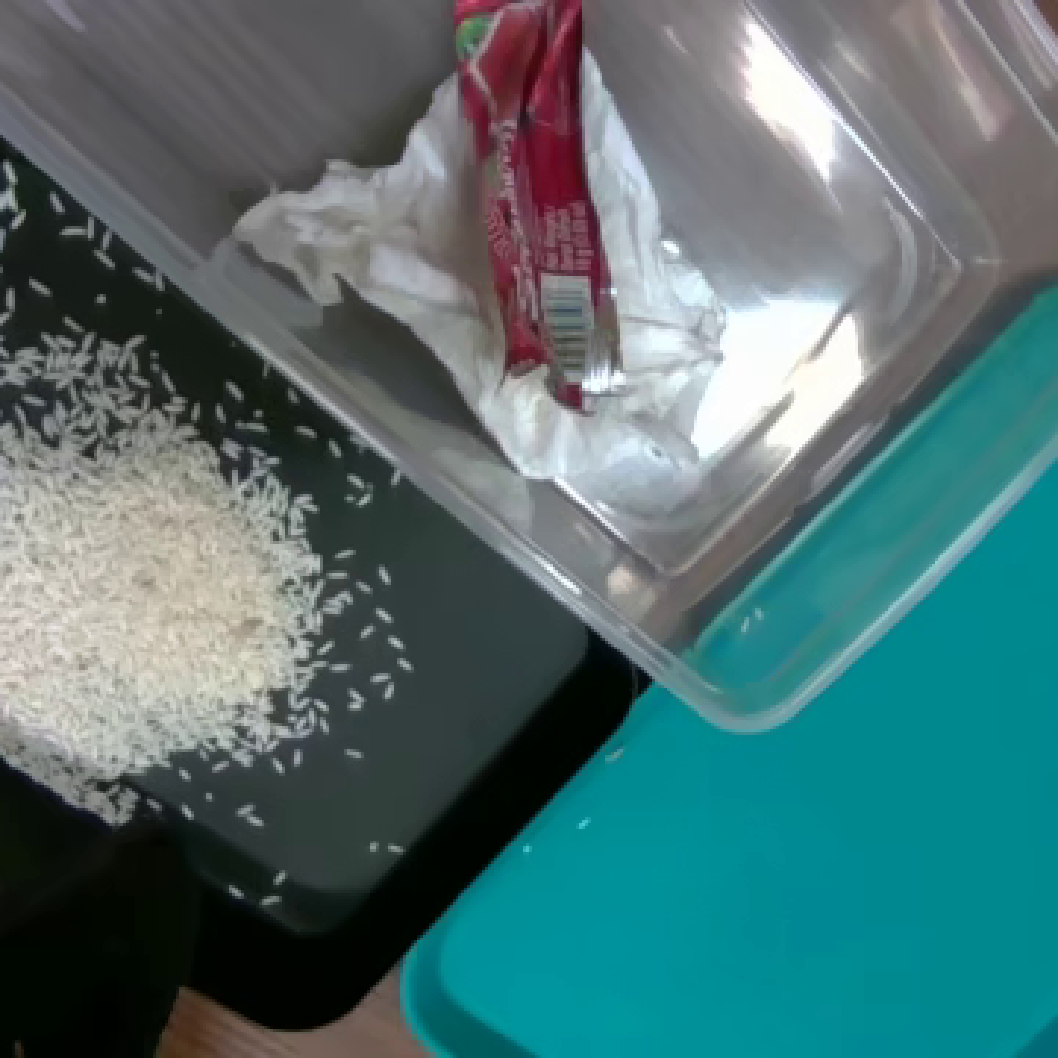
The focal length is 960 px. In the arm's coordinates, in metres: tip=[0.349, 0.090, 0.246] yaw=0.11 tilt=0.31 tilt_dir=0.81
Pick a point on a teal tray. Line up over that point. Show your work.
Teal tray: pixel (977, 768)
Going straight down, the gripper lands at: (491, 459)
Gap right in the image: about 0.205 m
Gap up in the image: about -0.146 m
Image right, in the arm's axes = (cos(yaw), sin(yaw)) = (cos(0.11), sin(0.11)) = (0.994, 0.110)
Image up, in the arm's axes = (-sin(yaw), cos(yaw)) = (-0.110, 0.994)
Move = gap right * image right + gap up * image up = 0.205 * (0.994, 0.110) + (-0.146) * (-0.110, 0.994) = (0.220, -0.123) m
Target = tip + move = (0.349, 0.090) + (0.220, -0.123) = (0.569, -0.033) m
Length of the move = sqrt(0.220^2 + (-0.123)^2) = 0.252 m
Lined up before moving (within 0.02 m)? 0.252 >= 0.02, so no
